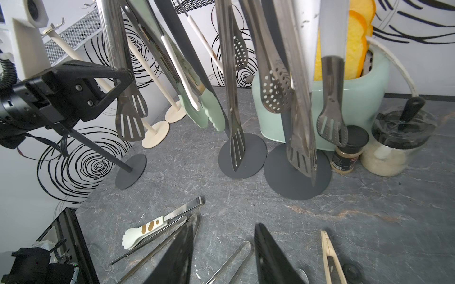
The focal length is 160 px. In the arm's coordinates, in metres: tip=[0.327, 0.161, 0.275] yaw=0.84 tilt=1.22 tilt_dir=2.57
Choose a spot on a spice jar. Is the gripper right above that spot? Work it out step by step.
Spice jar: at (346, 155)
Going straight down, the gripper lands at: (280, 272)
Offset right in the image ≈ 0.152 m
Offset up in the image ≈ 0.143 m
Image right, in the arm's axes = (cos(yaw), sin(yaw)) = (cos(0.84), sin(0.84)) = (0.667, 0.745)
Image up, in the arm's axes = (-sin(yaw), cos(yaw)) = (-0.745, 0.667)
Move = offset right * image right + offset up * image up = 0.152 * (0.667, 0.745) + 0.143 * (-0.745, 0.667) = (-0.005, 0.209) m
New position = tip + move = (0.327, 0.161) + (-0.005, 0.209) = (0.322, 0.370) m
Length of the move = sqrt((-0.005)^2 + 0.209^2) = 0.209 m
Lined up (within 0.02 m)? 0.209 >= 0.02, so no
